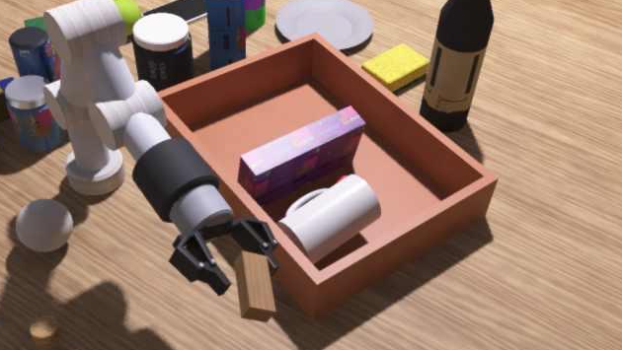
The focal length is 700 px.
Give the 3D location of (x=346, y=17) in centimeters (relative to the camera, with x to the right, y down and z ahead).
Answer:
(6.5, -29.1, 129.5)

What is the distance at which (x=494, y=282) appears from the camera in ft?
2.91

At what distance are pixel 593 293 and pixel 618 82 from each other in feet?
1.57

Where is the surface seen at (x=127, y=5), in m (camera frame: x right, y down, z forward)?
(-0.308, -0.285, 1.186)

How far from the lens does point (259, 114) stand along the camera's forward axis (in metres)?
1.09

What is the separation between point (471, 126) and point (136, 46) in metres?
0.53

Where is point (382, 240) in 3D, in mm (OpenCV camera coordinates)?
(86, 78, 830)

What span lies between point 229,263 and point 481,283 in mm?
323

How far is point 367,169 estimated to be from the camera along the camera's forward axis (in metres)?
1.02

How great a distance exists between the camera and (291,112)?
43.25 inches

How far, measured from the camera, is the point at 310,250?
0.83 meters

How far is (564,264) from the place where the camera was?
913 mm

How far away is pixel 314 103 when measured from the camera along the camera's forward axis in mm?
1118

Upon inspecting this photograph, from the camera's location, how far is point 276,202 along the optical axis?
3.157ft

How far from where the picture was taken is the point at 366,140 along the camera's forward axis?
1.06 metres
